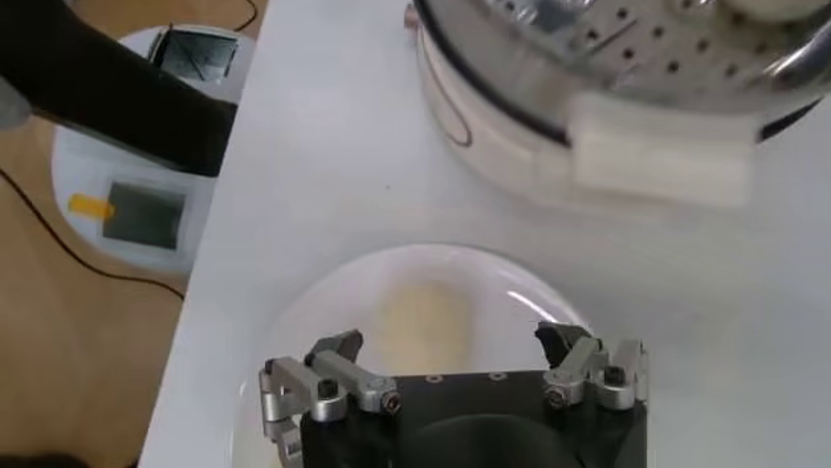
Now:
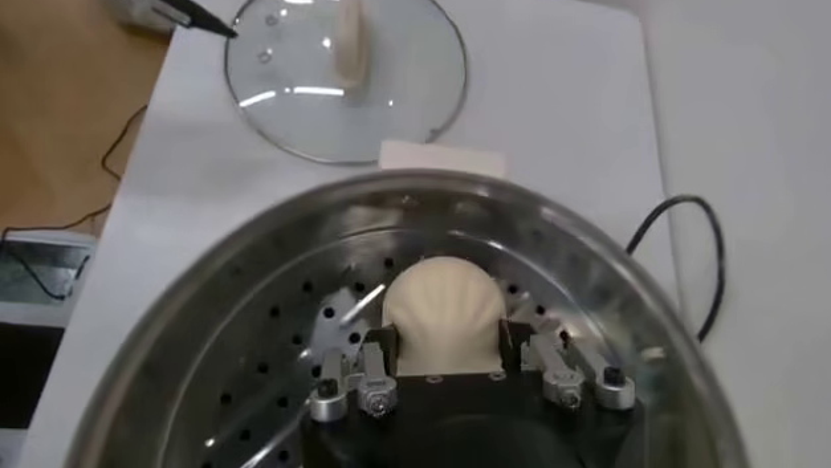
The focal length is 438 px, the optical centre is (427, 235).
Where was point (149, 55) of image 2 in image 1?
out of view
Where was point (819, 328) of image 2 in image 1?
out of view
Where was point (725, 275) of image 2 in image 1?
out of view
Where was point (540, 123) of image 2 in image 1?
out of view
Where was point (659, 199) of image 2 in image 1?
out of view
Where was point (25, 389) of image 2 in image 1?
[201, 140]
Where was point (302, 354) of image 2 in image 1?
out of view
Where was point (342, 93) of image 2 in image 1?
out of view
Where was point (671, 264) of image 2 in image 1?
out of view
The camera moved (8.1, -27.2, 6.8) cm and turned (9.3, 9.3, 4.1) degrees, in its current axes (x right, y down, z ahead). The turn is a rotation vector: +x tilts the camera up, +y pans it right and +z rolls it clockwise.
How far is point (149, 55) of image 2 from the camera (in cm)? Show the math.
In image 1: out of view, so can't triangulate
Depth by eye ≈ 131.4 cm
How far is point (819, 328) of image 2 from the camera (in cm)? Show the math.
In image 1: out of view, so can't triangulate
Depth by eye ≈ 32.3 cm
